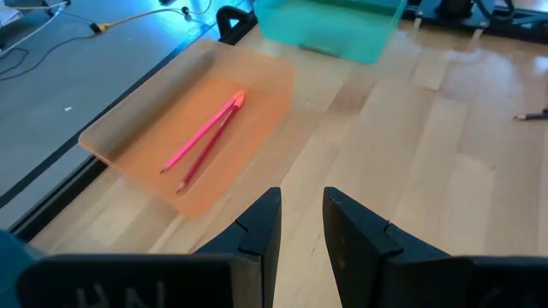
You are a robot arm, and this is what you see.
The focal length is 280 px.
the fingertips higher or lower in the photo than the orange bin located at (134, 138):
lower
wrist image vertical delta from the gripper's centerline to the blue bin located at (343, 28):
0.101 m up
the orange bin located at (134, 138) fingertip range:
0.392 m
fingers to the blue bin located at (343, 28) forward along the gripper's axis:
0.422 m
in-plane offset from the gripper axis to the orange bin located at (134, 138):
0.230 m to the left and 0.062 m down
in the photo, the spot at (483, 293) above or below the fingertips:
below
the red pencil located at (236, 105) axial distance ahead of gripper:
0.353 m
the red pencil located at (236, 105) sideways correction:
0.076 m to the left
